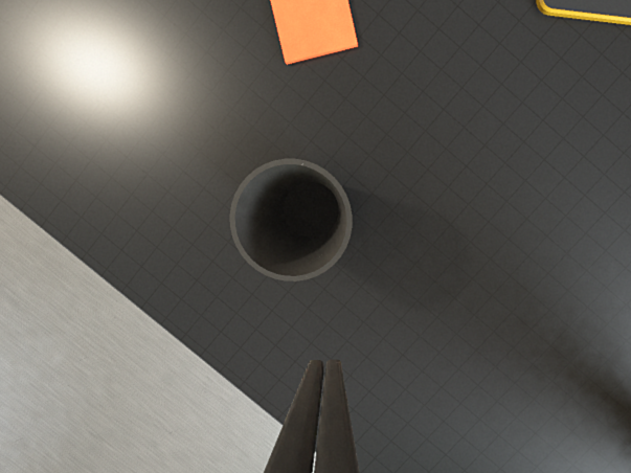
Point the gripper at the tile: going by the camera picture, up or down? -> up
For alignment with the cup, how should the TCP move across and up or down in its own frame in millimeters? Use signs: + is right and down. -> -35, -33
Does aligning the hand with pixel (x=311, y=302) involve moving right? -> No
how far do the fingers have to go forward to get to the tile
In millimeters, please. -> 183
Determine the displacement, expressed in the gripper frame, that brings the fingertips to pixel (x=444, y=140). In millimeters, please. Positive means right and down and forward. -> 80, -92, 183
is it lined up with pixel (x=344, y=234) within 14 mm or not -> No
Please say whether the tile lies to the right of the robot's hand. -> No
